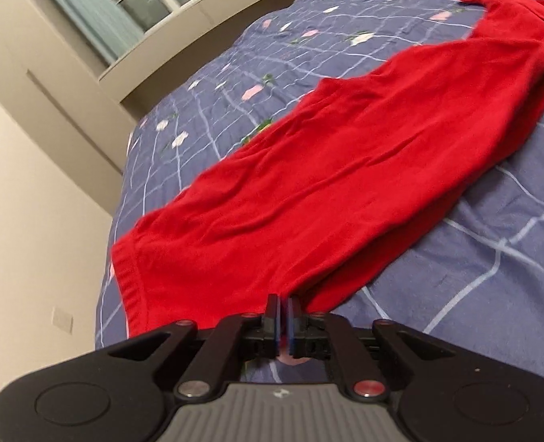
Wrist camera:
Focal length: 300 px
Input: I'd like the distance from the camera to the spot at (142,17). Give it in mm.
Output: About 1676 millimetres
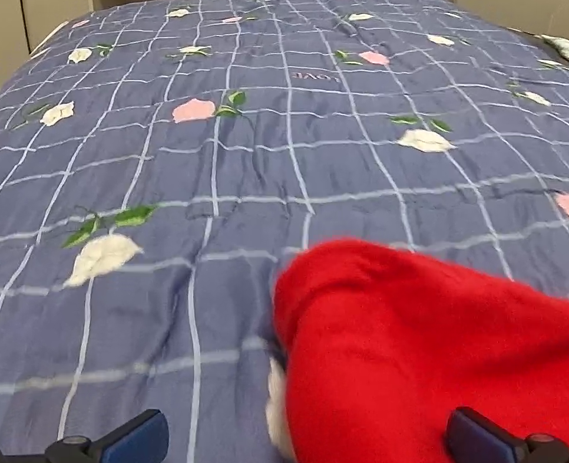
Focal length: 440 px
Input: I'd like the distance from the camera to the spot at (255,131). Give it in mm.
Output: About 376 millimetres
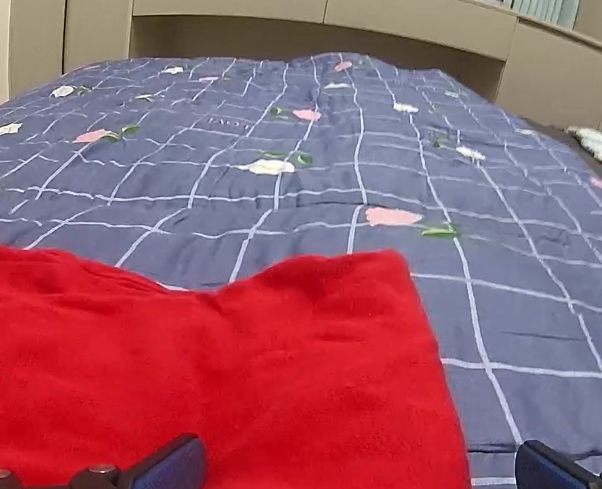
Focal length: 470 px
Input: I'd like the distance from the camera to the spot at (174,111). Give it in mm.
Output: About 606 millimetres
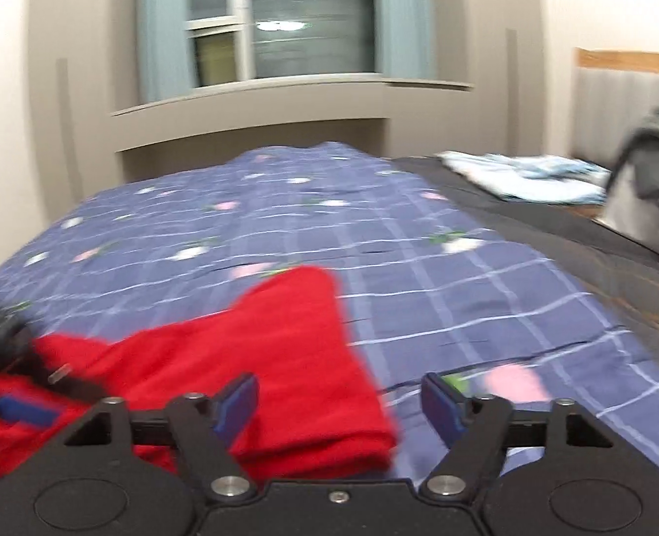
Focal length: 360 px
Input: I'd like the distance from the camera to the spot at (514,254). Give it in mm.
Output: About 370 millimetres
